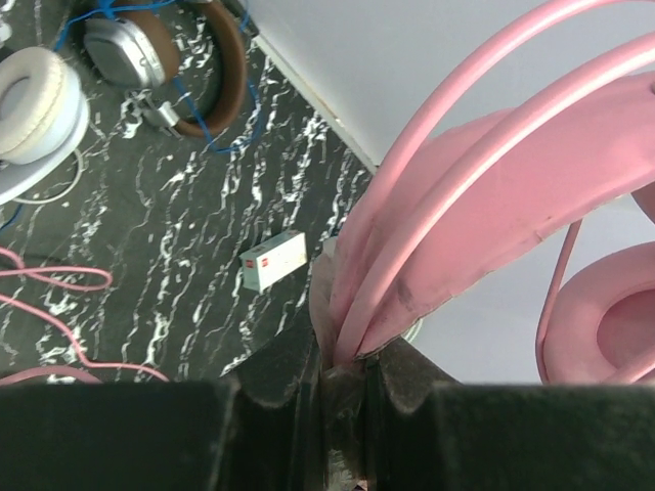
- Depth reading at the surface at (x=123, y=359)?
a: 11.3 in b: 20.6 in
- b: 20.6 in
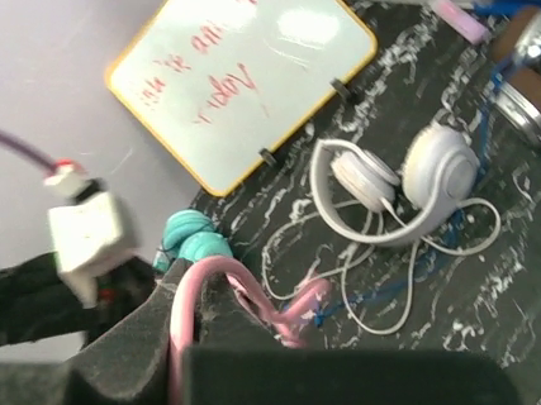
- Depth reading at the surface at (x=254, y=67)?
a: 13.7 in b: 32.9 in c: 50.9 in d: 21.2 in
- b: 32.9 in
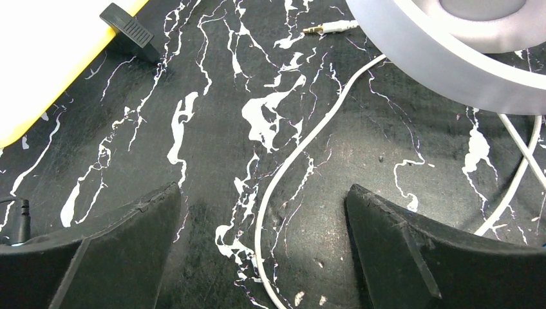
- Depth reading at the surface at (x=389, y=87)?
a: 6.9 in b: 11.8 in c: 4.1 in
- a: 6.9 in
